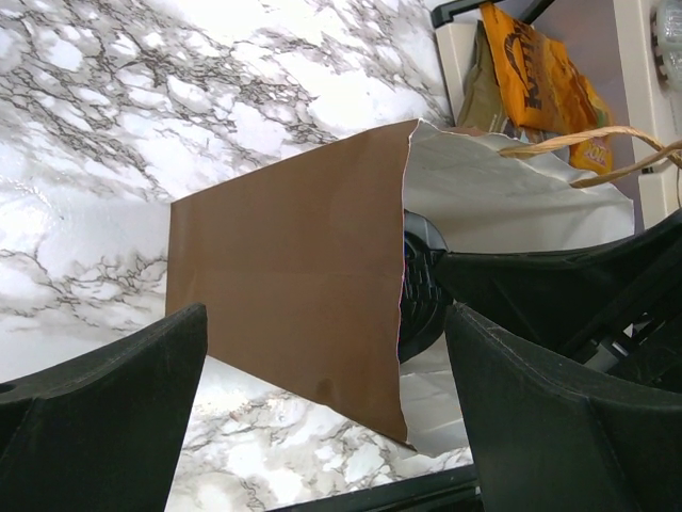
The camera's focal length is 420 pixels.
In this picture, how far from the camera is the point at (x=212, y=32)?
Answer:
37.3 centimetres
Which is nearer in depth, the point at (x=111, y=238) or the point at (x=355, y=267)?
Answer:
the point at (x=355, y=267)
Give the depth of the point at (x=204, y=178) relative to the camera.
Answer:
36.6 centimetres
